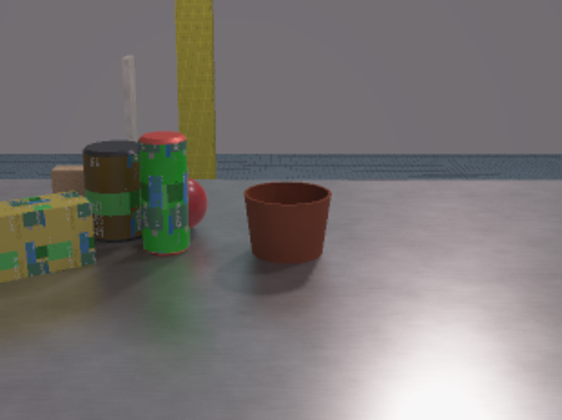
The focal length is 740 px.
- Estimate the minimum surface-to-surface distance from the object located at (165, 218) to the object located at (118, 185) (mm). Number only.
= 23
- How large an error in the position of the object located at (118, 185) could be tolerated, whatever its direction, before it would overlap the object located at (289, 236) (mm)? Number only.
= 128
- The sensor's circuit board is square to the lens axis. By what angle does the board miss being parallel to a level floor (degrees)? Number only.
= 73
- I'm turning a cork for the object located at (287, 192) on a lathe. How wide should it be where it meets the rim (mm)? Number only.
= 91
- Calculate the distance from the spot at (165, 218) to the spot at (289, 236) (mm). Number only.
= 137
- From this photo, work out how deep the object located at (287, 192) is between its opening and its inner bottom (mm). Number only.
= 64
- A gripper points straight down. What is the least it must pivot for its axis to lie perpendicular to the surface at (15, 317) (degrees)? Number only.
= 0
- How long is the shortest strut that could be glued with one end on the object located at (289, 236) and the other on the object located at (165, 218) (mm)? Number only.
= 63
